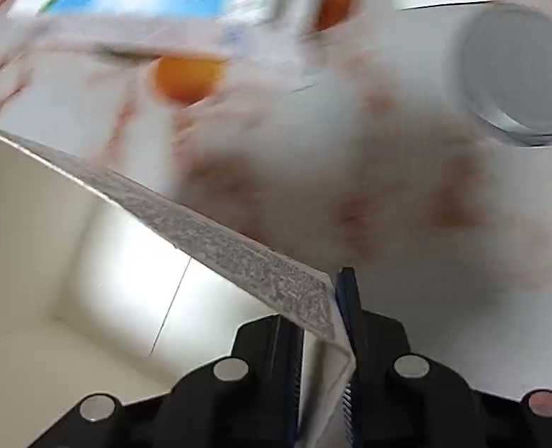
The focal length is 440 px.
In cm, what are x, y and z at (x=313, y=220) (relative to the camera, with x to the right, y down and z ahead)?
(1.8, -0.2, 21.5)

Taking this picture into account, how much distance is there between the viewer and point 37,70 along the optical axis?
0.26 meters

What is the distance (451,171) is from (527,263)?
0.06 m

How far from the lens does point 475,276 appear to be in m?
0.20

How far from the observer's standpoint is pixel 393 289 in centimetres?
20.3

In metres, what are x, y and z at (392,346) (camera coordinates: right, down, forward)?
(0.024, 0.026, 0.086)

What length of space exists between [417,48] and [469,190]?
0.285 ft

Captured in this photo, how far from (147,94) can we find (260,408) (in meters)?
0.21

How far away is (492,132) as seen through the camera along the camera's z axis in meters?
0.21

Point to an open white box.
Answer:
[49, 269]

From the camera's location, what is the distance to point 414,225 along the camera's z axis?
0.677 feet

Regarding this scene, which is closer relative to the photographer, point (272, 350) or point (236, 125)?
point (272, 350)

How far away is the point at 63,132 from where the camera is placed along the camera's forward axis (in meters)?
0.25

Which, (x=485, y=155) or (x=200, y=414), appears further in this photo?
(x=485, y=155)

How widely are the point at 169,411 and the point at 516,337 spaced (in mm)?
184

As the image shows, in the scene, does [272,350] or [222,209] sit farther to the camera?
[222,209]

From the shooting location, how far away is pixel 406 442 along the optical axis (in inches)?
2.56

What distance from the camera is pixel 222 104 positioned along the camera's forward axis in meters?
0.23
